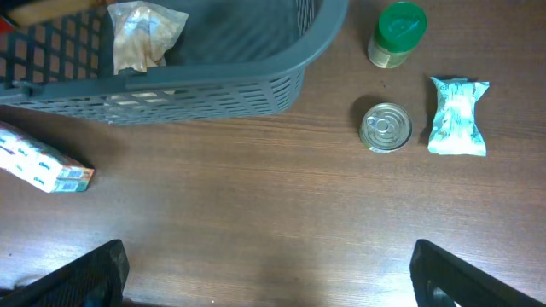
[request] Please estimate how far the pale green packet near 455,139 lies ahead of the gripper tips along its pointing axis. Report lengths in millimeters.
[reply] Roughly 316 millimeters.
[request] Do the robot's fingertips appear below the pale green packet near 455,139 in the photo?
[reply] Yes.
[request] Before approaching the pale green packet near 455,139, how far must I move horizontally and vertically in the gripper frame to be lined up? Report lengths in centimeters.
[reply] It's 27.8 centimeters right and 8.3 centimeters down in the gripper's frame.
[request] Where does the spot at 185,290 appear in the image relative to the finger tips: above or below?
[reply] The spot at 185,290 appears below the finger tips in the image.
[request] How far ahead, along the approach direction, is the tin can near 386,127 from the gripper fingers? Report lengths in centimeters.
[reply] 33.6 centimeters or so.
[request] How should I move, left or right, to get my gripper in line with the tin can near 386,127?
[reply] Confirmed: right.
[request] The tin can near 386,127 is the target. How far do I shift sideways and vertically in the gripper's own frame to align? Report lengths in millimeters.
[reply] In the tool frame, pointing the fingers straight at the tin can near 386,127 calls for a shift of 177 millimeters right and 71 millimeters down.
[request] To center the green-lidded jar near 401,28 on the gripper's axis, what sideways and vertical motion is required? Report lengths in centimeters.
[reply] The in-plane displacement from the gripper axis to the green-lidded jar near 401,28 amounts to 18.3 centimeters right and 7.0 centimeters up.
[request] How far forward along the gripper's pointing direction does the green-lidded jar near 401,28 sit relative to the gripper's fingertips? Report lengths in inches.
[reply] Close to 14.0 inches.
